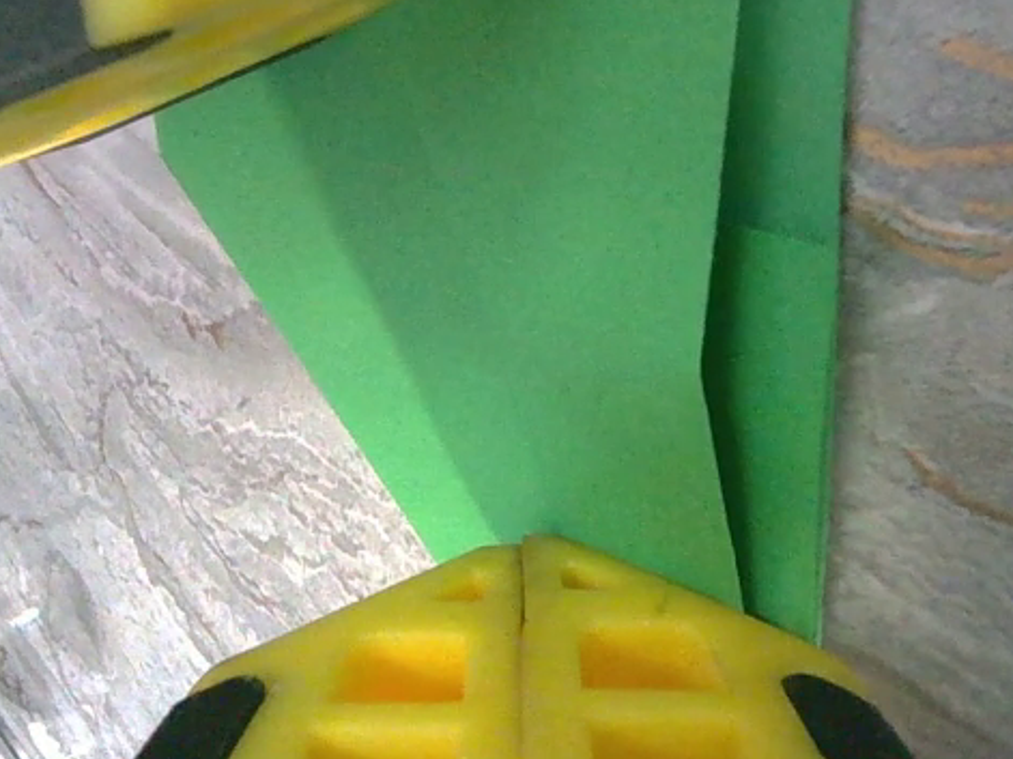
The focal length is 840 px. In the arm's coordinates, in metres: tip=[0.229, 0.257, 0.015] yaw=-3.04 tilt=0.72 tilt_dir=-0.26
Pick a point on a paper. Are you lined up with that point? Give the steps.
Paper: pixel (534, 181)
Spot straight below the gripper: (540, 573)
Offset right in the picture ≈ 0.004 m
Offset up in the picture ≈ 0.046 m
Picture right, in the arm's axes = (cos(yaw), sin(yaw)) = (cos(-3.04), sin(-3.04)) = (-0.995, -0.101)
Picture up, in the arm's axes = (-sin(yaw), cos(yaw)) = (0.101, -0.995)
Move = offset right * picture right + offset up * picture up = 0.004 * (-0.995, -0.101) + 0.046 * (0.101, -0.995) = (0.001, -0.046) m
New position = tip + move = (0.229, 0.257) + (0.001, -0.046) = (0.230, 0.211) m
Distance to move = sqrt(0.001^2 + (-0.046)^2) = 0.046 m
Lined up (within 0.02 m)? 0.046 >= 0.02, so no
